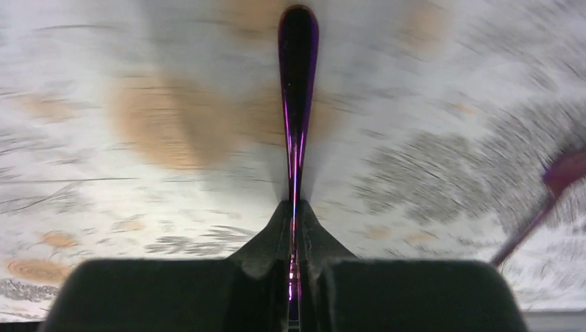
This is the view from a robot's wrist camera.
Q: Determine the left-right offset of the dark purple spoon at pixel (566, 172) from the fingertips. A rough figure will do. Reply in plain English.
A: Around 13 cm right.
